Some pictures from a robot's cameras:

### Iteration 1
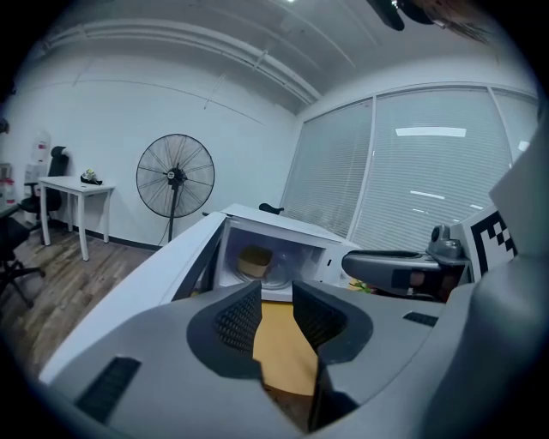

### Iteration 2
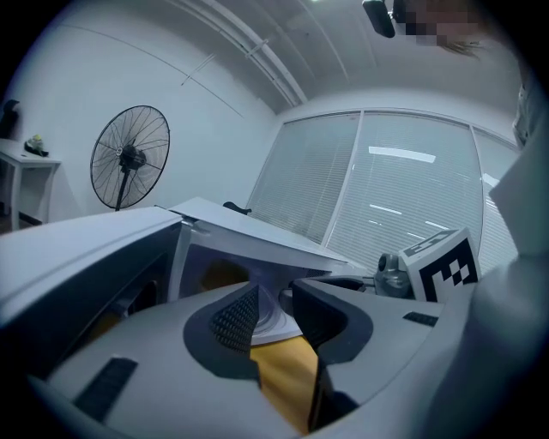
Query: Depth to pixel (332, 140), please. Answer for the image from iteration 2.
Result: 112.7 centimetres
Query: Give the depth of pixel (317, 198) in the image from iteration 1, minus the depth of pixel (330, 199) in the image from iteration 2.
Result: 29.9 centimetres
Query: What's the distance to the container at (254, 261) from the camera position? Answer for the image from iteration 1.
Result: 41.5 centimetres
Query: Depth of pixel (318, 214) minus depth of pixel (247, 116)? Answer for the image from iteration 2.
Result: -46.8 centimetres
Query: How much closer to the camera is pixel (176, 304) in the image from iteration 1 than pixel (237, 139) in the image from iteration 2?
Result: 144.8 centimetres
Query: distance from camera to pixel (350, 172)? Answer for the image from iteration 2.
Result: 93.7 centimetres
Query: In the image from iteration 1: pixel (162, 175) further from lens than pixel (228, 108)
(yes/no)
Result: no
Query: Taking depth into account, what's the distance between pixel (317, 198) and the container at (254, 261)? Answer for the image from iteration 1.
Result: 108.6 centimetres
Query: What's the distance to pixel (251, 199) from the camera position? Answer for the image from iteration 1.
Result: 175.6 centimetres
